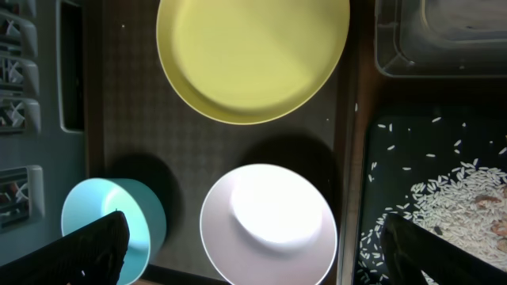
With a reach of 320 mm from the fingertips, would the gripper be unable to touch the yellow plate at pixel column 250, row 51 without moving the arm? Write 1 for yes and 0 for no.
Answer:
0
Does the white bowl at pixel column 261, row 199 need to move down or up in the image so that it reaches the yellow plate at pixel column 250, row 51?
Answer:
up
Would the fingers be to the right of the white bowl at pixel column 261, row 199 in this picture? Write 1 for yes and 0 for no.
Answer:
0
